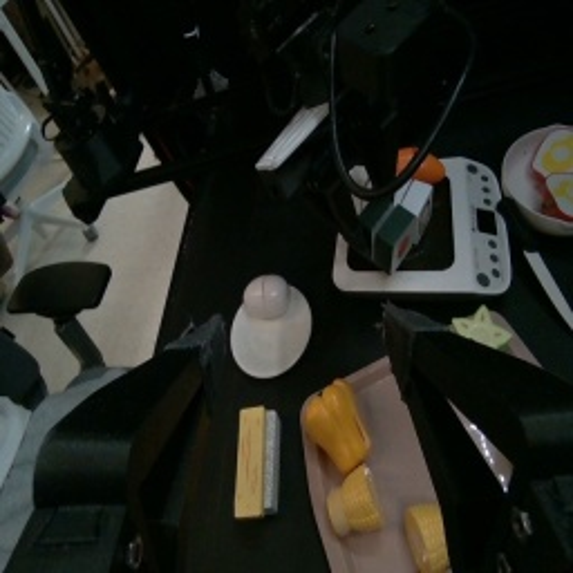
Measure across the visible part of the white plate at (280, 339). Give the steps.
Physical size ≈ 9.4 cm
Edges: (234, 351), (309, 321)
Size in the image = sqrt((309 - 234)^2 + (351 - 321)^2) = 81 px
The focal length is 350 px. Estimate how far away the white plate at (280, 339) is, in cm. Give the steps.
Depth = focal length * physical size / size in the image = 350 * 9.4 / 81 = 40.6 cm
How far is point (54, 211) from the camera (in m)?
1.768
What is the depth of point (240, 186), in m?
0.590
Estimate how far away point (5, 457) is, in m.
0.547
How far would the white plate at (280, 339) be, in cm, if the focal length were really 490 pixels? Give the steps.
Depth = focal length * physical size / size in the image = 490 * 9.4 / 81 = 56.9 cm
